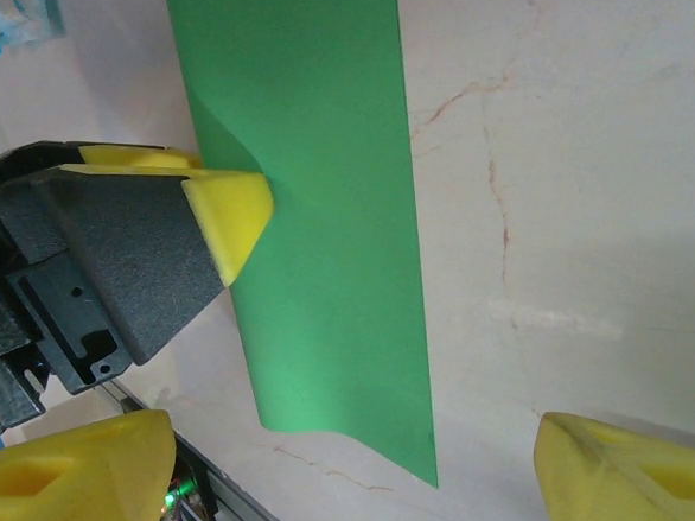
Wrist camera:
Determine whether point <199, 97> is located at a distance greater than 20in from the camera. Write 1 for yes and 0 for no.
0
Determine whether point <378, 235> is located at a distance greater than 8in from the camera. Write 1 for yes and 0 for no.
0
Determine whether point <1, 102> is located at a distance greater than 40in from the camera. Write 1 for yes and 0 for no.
0
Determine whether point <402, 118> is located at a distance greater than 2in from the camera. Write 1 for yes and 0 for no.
1
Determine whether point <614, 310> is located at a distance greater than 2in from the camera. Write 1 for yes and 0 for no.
1
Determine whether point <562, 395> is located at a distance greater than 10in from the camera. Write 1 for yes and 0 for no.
0
